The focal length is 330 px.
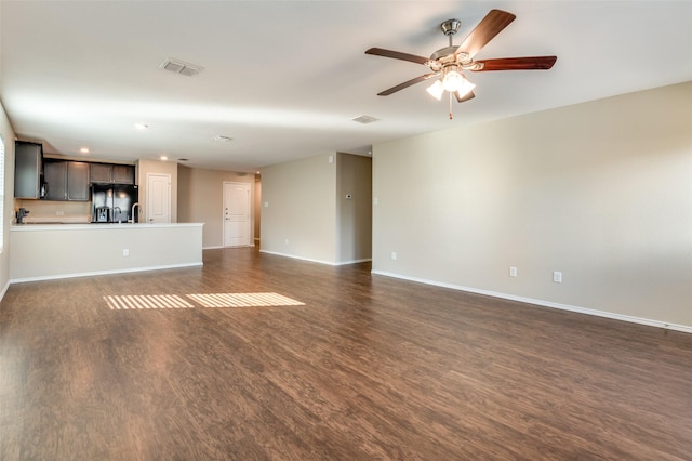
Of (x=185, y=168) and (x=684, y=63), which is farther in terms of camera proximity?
(x=185, y=168)

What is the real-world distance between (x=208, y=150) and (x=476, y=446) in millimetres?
6896

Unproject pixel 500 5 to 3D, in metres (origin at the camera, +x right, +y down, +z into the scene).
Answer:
(0.97, -1.41, 2.09)

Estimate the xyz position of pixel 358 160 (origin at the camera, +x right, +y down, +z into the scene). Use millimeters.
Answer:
(281, -1574, 7527)

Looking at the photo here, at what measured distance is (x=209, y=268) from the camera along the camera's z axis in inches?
261

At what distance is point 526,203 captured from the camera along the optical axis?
4355mm

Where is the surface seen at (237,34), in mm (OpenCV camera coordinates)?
(-789, -1424, 2420)

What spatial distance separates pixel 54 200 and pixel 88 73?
6384mm

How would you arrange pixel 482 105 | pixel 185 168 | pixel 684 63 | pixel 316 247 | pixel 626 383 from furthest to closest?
pixel 185 168 > pixel 316 247 > pixel 482 105 > pixel 684 63 > pixel 626 383

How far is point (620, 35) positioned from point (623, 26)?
13 centimetres

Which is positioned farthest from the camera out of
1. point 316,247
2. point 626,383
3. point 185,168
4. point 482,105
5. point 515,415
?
point 185,168

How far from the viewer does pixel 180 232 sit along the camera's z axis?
6.79 meters

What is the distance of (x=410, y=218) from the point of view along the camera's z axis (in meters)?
5.67

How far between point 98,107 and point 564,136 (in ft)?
18.7

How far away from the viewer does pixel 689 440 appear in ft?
5.59

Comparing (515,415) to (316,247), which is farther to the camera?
(316,247)

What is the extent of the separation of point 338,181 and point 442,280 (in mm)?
3089

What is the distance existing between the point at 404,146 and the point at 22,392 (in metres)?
5.34

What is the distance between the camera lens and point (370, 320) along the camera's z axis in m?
3.53

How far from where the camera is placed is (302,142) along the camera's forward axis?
6.09 metres

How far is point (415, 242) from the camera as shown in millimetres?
5602

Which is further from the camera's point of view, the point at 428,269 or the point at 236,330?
the point at 428,269

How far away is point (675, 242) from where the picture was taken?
3361mm
